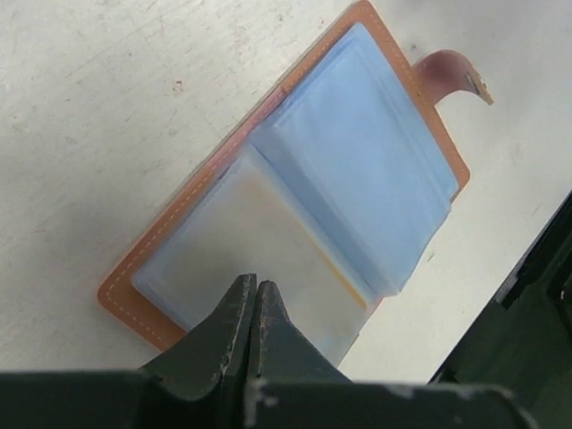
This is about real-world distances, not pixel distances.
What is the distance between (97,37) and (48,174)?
45 millimetres

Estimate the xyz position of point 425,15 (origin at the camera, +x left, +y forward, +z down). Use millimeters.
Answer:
(-64, 222, -92)

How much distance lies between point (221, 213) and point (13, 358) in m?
0.081

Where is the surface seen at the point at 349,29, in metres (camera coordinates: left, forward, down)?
(-0.026, 0.198, -0.076)

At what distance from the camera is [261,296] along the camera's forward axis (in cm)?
12.5

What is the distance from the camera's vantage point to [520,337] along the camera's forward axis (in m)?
0.294

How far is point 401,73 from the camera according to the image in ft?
0.705

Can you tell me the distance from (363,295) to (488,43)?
14.8cm

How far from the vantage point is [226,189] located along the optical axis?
17.2 centimetres

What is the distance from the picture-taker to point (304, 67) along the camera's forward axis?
188 mm

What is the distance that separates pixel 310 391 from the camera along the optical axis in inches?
1.27

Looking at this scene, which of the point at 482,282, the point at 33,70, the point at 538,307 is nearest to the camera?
the point at 33,70

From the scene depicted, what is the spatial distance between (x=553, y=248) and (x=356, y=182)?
7.33 inches

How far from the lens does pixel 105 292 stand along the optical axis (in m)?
0.152

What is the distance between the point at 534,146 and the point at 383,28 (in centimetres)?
13.2

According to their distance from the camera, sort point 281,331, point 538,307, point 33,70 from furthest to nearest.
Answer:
point 538,307, point 33,70, point 281,331

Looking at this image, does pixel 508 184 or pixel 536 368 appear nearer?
pixel 508 184

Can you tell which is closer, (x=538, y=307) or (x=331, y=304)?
(x=331, y=304)

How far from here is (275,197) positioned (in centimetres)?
18.0

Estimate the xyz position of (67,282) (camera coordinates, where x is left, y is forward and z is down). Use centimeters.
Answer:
(6.9, 14.6, 2.2)

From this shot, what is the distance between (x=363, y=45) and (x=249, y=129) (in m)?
0.064

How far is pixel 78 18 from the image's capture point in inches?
5.60

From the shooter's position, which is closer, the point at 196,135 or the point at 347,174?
the point at 196,135
